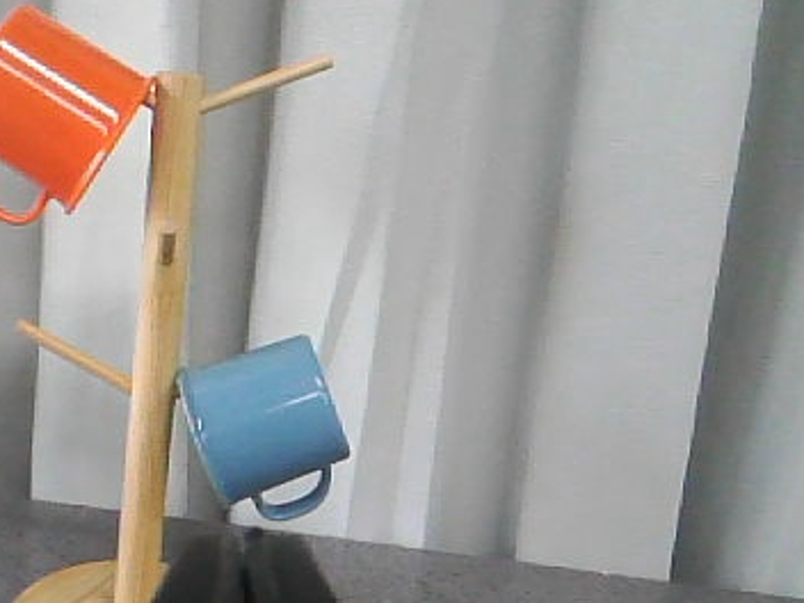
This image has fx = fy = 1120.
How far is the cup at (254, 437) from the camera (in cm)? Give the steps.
True span ≈ 6.8 cm
Opposite edges: (198, 458), (334, 409)
Span in the image = √((334 - 198)² + (458 - 409)²) = 145 px
Depth = focal length × true span / span in the image = 1120 × 6.8 / 145 = 52.5 cm
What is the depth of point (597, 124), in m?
0.631
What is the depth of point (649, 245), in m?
0.639
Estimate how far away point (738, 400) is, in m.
0.683
